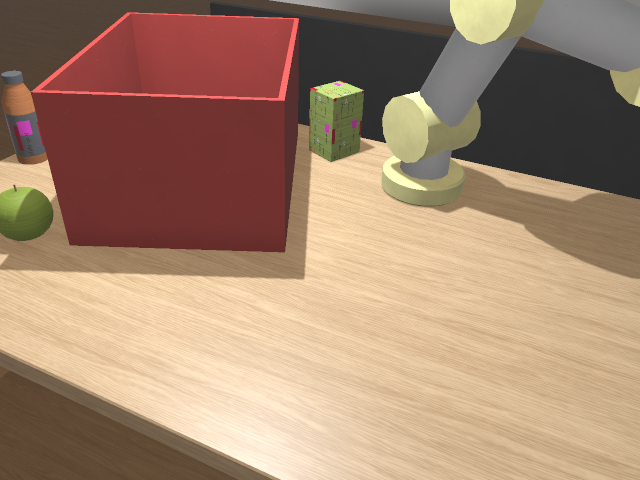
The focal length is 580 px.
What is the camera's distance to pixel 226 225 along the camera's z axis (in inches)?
31.14

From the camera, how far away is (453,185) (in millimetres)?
922

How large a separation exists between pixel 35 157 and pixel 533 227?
83.2 centimetres

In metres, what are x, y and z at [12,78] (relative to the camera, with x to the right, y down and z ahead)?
(-0.493, -0.259, 0.937)

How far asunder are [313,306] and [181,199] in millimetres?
226

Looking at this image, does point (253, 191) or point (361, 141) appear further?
point (361, 141)

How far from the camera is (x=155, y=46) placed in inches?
41.18

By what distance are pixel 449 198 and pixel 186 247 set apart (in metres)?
0.416

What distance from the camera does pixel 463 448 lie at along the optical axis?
1.824 ft

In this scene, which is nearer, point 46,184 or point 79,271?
point 79,271

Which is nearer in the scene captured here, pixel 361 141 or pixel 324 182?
pixel 324 182

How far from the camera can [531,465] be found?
543 millimetres

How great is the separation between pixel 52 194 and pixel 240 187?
0.363m

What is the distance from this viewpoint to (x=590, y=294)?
757 millimetres

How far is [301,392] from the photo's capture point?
23.90 inches

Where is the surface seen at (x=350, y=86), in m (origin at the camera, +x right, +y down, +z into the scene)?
(0.054, -0.272, 1.036)

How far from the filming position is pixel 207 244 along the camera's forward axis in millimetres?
809
